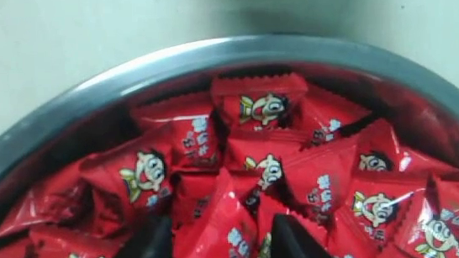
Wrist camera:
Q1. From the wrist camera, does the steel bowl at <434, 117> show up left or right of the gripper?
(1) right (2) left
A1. 1

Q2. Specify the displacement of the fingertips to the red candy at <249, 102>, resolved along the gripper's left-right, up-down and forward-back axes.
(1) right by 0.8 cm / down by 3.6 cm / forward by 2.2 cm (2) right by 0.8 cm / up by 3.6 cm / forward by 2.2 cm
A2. 2

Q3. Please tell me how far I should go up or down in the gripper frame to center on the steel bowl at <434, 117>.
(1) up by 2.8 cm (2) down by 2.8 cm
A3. 1

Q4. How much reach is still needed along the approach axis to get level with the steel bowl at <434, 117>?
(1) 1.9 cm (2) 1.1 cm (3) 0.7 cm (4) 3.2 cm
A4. 4

